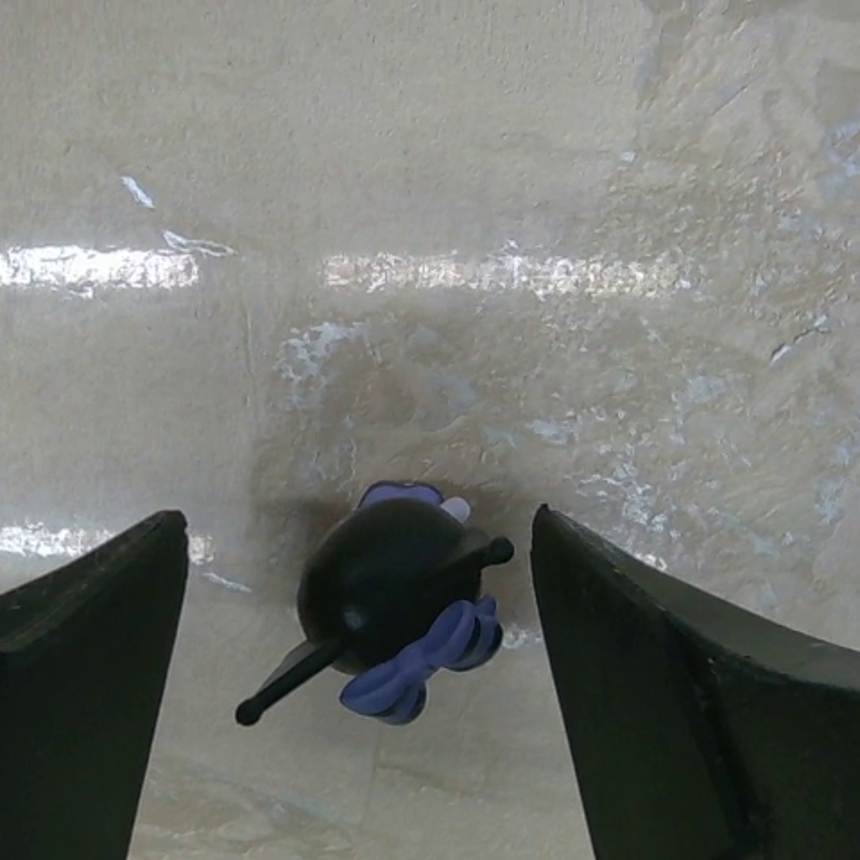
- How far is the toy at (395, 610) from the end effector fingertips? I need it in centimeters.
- about 2.9 centimeters
